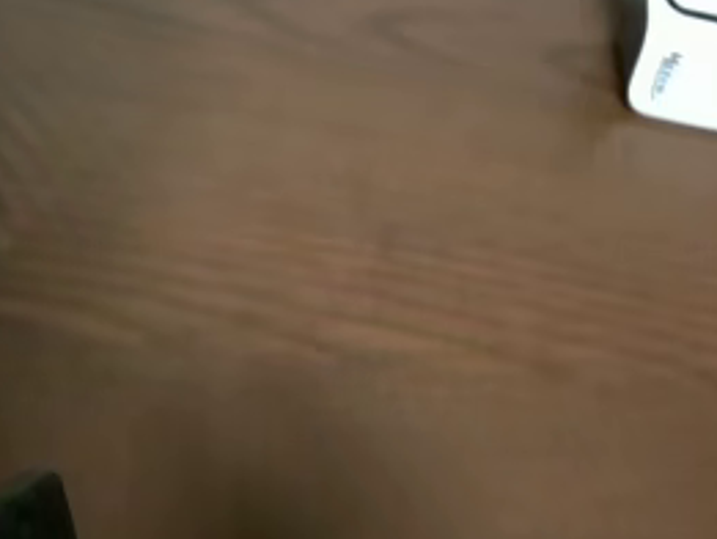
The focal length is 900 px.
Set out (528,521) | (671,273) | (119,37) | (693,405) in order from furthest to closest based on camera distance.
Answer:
1. (119,37)
2. (671,273)
3. (693,405)
4. (528,521)

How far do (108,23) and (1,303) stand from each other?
0.194 metres

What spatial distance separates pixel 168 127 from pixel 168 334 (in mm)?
125

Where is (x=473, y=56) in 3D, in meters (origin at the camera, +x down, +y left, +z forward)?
(-0.131, -0.071, 0.539)

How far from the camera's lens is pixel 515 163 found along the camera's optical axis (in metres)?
0.479

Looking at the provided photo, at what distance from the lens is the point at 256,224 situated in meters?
0.423

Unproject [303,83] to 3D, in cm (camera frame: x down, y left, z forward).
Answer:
(-10.2, 2.9, 49.4)

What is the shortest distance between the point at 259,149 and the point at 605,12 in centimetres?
29.2

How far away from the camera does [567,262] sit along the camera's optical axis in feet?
1.429

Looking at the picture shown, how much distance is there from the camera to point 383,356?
0.384 m

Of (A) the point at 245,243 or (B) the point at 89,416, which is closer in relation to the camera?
(B) the point at 89,416

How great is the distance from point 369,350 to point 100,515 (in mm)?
120

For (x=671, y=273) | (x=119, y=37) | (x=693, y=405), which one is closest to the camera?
(x=693, y=405)

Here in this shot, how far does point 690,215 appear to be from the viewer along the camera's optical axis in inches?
18.67

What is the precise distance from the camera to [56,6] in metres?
0.503

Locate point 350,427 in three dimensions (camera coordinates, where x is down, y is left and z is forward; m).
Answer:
(0.062, 0.002, 0.360)

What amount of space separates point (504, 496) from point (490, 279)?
111mm

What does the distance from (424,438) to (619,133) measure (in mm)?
248

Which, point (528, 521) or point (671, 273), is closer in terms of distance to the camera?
point (528, 521)

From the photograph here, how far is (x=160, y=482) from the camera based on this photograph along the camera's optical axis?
0.336 metres

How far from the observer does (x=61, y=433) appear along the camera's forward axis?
0.344 metres

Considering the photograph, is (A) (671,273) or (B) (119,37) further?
(B) (119,37)

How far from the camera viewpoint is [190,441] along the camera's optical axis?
0.347 metres
